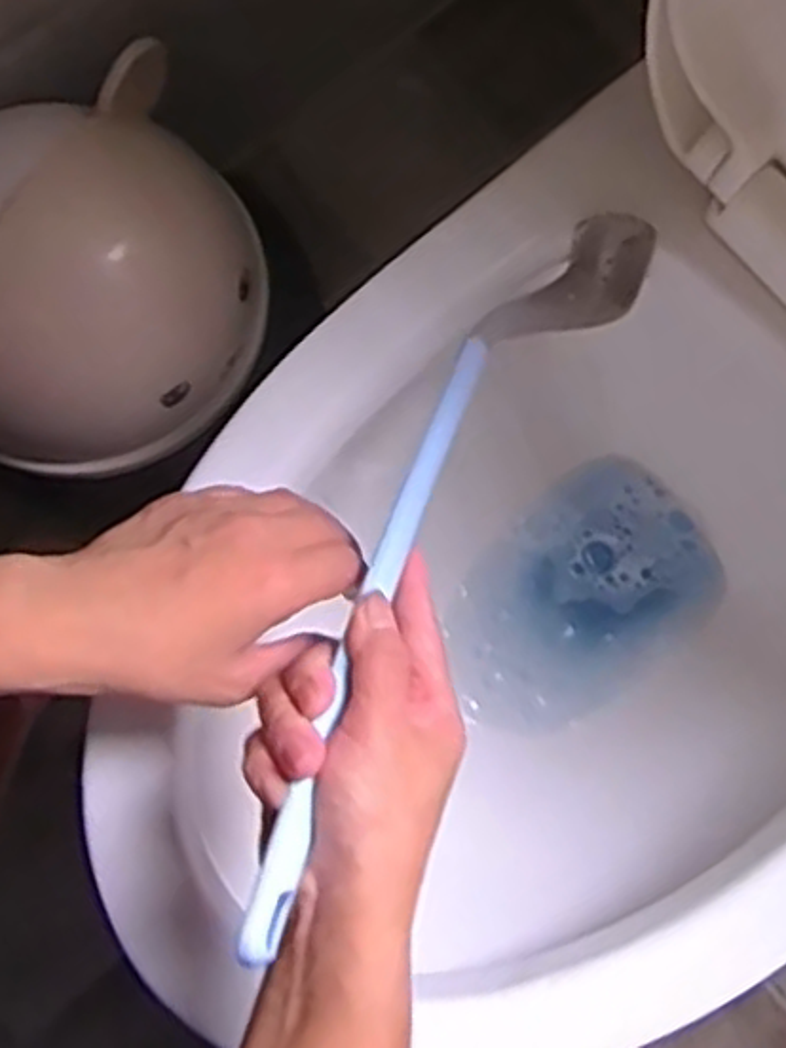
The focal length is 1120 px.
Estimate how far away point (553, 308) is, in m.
0.440
